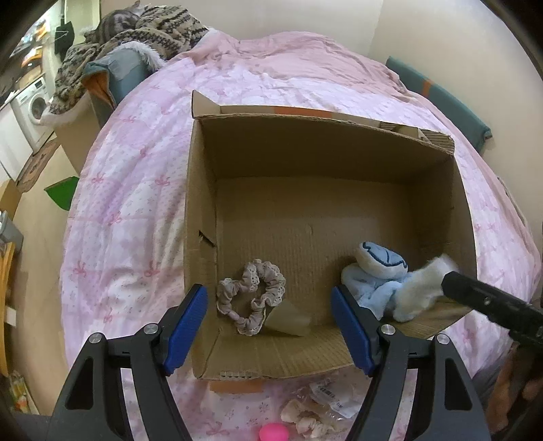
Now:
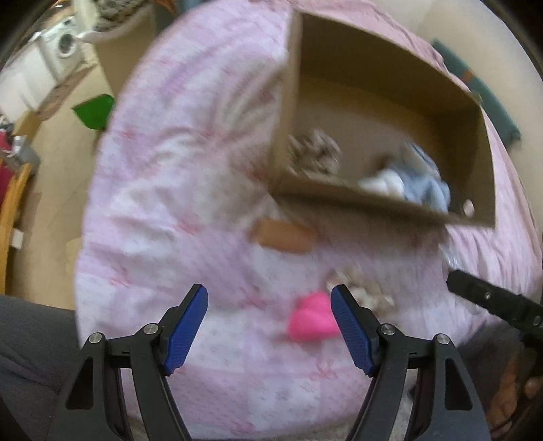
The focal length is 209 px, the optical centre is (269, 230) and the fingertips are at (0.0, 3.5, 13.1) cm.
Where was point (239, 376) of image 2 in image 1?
out of view
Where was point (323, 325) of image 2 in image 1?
out of view
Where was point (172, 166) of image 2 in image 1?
[121, 317]
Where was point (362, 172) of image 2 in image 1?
[313, 291]
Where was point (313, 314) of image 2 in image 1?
out of view
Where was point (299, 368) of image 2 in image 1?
out of view
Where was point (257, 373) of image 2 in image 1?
out of view
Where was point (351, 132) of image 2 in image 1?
[297, 240]
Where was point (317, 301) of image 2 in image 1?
[275, 431]
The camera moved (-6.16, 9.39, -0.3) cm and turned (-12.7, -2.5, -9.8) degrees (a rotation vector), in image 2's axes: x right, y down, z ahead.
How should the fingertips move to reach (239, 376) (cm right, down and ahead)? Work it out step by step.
Match in image 1: out of view, so can't triangulate
Depth by eye ≈ 13.8 cm
Right of the camera ≈ -2.4 cm
Down from the camera ≈ 11.8 cm
From the fingertips = (right, down, depth) - fingertips = (-2.4, 11.8, 13.8) - (0.0, 3.5, 13.1) = (-2.4, 8.3, 0.7) cm
Between the fingers? no
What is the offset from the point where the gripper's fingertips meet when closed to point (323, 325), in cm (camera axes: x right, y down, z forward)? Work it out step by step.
Match in image 1: out of view, so can't triangulate
Depth by eye ≈ 13.7 cm
Right of the camera ≈ 3.9 cm
Down from the camera ≈ 6.9 cm
From the fingertips = (right, down, depth) - fingertips = (3.9, 6.9, 13.7) - (0.0, 3.5, 13.1) = (3.9, 3.4, 0.6) cm
Between the fingers? no
